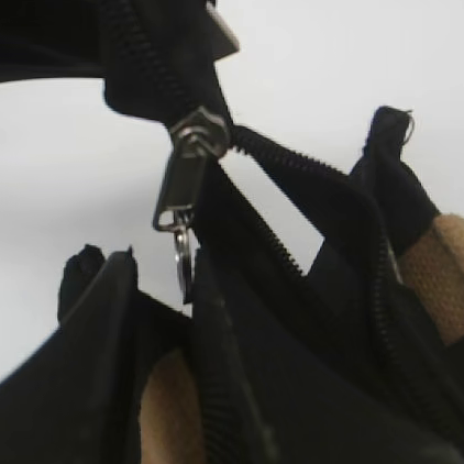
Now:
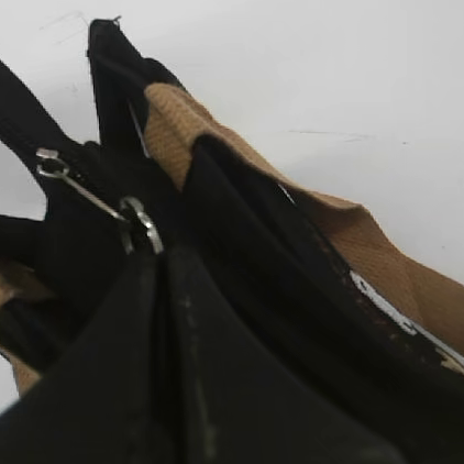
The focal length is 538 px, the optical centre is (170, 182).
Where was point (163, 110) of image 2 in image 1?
[459, 253]
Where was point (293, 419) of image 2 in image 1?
on the gripper
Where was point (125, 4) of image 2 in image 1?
[273, 67]
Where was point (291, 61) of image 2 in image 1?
[459, 174]
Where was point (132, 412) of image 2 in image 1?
on the gripper
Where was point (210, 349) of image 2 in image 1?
on the gripper
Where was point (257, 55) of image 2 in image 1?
[418, 158]
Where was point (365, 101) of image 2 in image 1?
out of view
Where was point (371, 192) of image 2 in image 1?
out of view
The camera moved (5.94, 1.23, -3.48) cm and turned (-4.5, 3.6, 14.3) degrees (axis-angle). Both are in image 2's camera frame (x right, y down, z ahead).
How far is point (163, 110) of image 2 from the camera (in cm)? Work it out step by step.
Same point in image 1: (459, 253)
Lens distortion: small
Corrected for the turn = (459, 253) rotated by (4.5, -3.6, -14.3) degrees = (420, 142)
Parallax in x = 420 − 163 = 257 px
Pixels from centre = 420 − 170 = 250 px
Depth = (focal length × move right − pixels from centre × move ahead) / parallax = (538 × 5.94 − 250 × (-3.48)) / 257 = (3195.72 − (-870)) / 257 = 4065.72 / 257 = 15.8 cm
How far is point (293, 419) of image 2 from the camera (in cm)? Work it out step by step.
Same point in image 1: it moves with the camera, so can't triangulate
Depth by eye ≈ 6.3 cm
